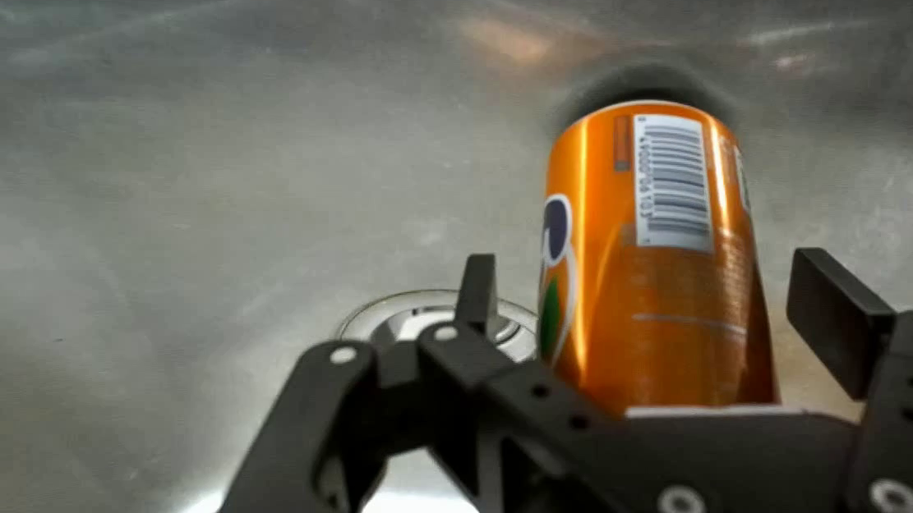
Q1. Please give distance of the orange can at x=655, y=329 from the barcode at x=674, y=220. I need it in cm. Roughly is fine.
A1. 3

